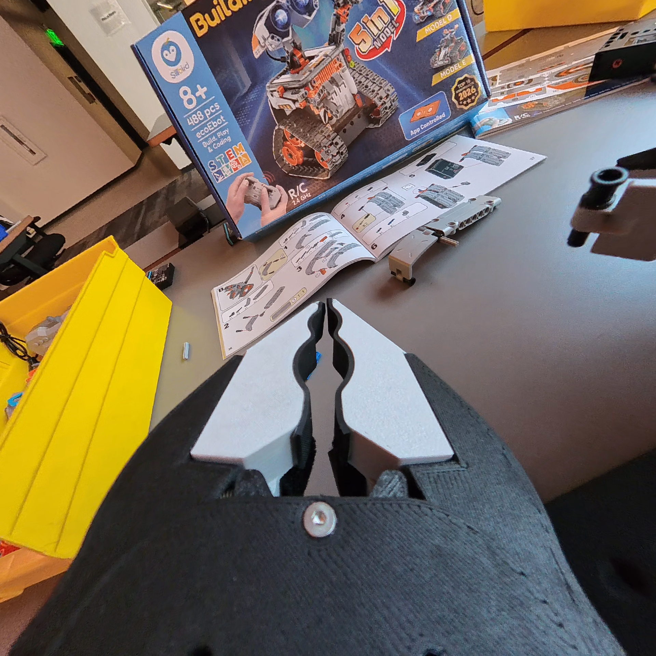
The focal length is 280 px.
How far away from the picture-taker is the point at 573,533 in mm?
108

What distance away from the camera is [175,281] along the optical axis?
0.418 m

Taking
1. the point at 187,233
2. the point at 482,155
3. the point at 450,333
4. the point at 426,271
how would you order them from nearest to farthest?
the point at 450,333
the point at 426,271
the point at 482,155
the point at 187,233

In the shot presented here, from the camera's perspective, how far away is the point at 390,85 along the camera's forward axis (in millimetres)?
292

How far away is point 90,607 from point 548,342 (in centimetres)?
21.5

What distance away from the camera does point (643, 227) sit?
75 mm

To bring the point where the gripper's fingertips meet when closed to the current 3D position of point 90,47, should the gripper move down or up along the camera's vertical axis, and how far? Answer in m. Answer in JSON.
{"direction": "up", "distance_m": 2.954}

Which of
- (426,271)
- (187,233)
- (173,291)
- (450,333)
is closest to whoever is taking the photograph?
(450,333)

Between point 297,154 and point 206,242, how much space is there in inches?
8.96

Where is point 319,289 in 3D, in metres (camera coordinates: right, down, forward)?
(-0.008, -0.039, 0.280)

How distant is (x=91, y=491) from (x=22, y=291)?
0.291 m

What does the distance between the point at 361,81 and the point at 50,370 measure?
385 mm

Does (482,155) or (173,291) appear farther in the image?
(173,291)

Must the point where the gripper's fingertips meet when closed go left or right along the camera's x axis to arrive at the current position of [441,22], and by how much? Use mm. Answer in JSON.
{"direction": "right", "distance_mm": 116}

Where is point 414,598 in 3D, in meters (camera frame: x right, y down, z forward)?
(0.013, 0.041, 0.041)

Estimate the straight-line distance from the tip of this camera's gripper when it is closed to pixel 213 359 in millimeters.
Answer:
179

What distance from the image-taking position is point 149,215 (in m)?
3.361

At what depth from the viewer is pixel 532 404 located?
0.153 metres

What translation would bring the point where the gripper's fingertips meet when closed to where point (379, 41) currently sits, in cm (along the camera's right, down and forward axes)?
(5.4, -28.1, 13.1)

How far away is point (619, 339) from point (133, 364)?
0.373m

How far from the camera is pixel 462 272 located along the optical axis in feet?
0.732

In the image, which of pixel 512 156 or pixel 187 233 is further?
pixel 187 233

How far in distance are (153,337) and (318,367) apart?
0.212m

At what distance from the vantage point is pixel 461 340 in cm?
19.1

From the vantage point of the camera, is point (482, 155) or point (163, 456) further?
point (482, 155)

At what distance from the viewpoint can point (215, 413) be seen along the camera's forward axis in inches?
2.95

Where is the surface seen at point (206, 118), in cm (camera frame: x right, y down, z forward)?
(-13.5, -23.3, 30.6)
